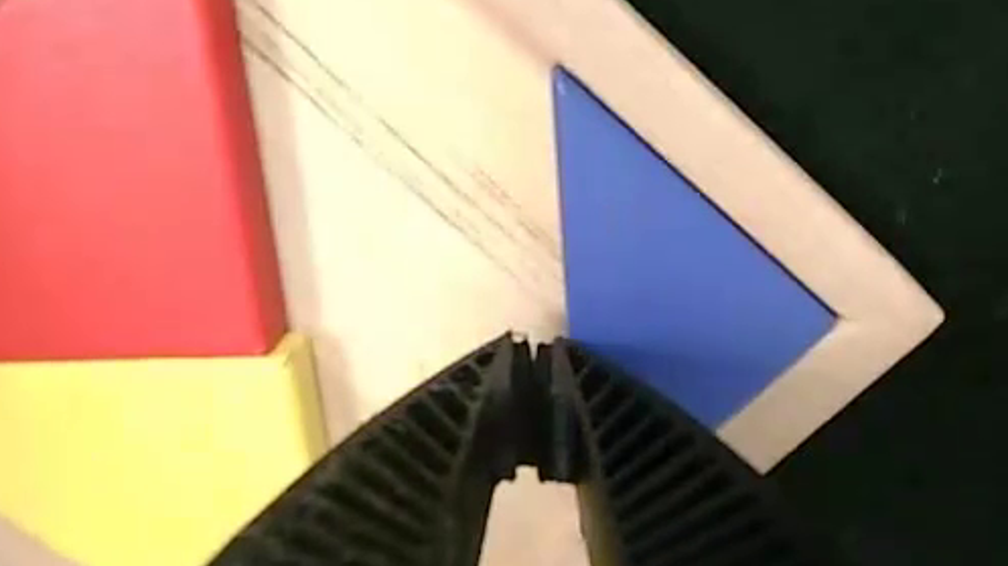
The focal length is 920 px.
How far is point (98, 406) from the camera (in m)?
0.134
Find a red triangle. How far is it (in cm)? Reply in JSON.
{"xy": [112, 238], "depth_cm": 12.5}
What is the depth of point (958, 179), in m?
0.124
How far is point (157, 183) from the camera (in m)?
0.122
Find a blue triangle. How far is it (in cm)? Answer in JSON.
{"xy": [676, 297], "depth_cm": 12.9}
